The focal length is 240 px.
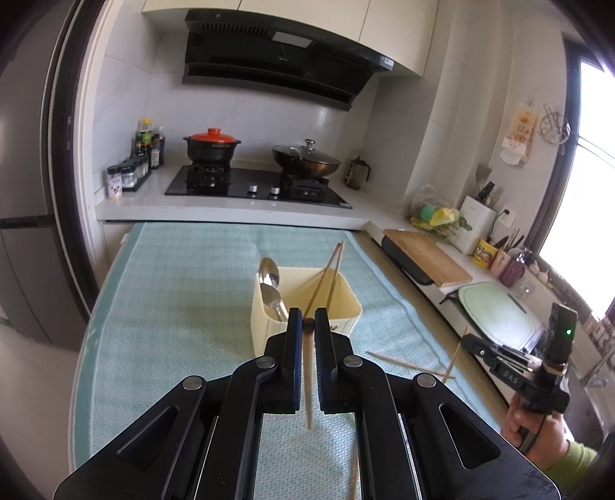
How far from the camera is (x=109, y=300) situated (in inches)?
14.83

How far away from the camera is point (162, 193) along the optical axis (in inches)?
28.41

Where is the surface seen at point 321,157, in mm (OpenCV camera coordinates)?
(68, -430, 983)

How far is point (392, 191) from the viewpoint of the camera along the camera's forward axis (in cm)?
111.8

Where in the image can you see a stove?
(254, 184)

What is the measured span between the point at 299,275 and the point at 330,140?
1110mm

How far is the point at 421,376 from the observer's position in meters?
0.067

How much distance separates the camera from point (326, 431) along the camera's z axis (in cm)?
29.7

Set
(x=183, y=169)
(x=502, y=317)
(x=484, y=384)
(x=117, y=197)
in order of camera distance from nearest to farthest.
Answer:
(x=484, y=384), (x=502, y=317), (x=117, y=197), (x=183, y=169)

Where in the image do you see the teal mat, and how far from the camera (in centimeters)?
(173, 308), 42.6 centimeters

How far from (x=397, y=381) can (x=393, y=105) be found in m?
1.387

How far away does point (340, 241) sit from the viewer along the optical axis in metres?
0.842

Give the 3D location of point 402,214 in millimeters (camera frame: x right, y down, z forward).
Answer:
(479, -202, 1095)

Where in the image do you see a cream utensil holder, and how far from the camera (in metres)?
(308,308), 0.429 metres

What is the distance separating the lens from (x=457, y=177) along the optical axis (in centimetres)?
92.8

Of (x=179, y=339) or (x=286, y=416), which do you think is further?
(x=179, y=339)

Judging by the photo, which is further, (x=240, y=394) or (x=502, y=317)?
(x=502, y=317)

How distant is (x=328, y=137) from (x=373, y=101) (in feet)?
1.267

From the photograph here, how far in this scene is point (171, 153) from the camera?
3.375 feet

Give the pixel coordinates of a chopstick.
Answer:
(309, 380)

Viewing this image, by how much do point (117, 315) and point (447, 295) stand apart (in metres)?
0.815
